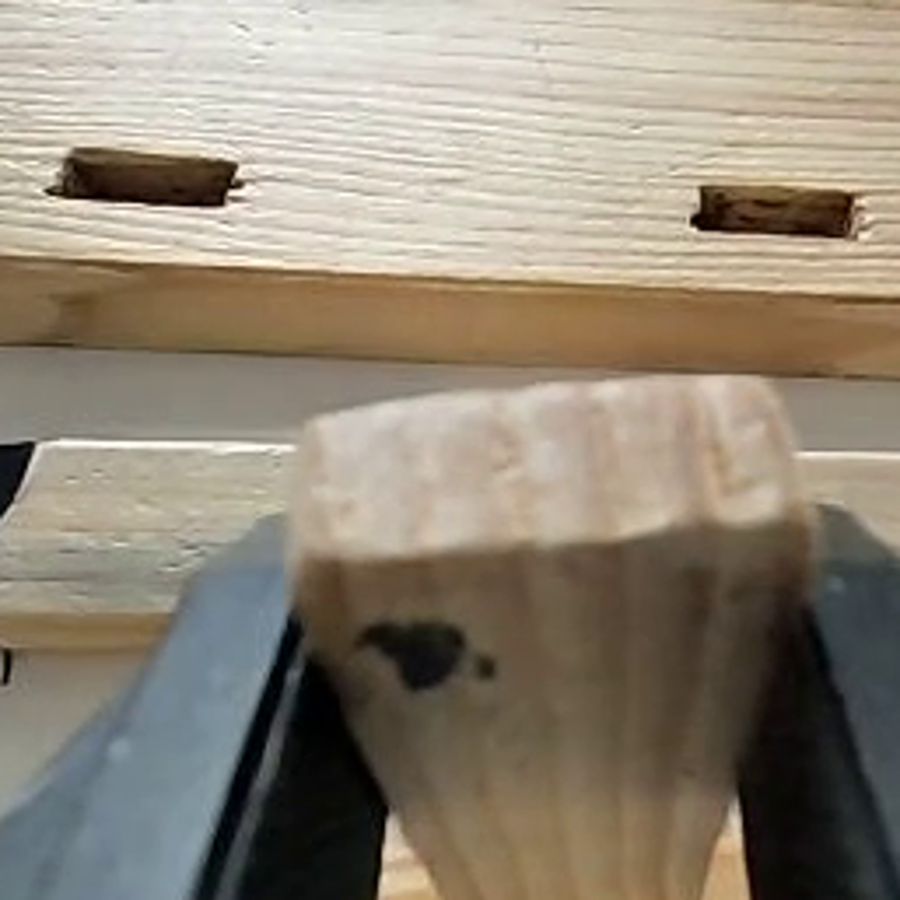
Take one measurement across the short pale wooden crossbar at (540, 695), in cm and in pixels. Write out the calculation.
True span ≈ 2.9 cm
Opposite edges: (349, 720), (769, 667)
Apparent span = √((769 − 349)² + (720 − 667)²) = 423 px
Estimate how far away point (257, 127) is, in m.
0.210
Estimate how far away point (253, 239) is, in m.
0.196
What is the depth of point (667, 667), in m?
0.072
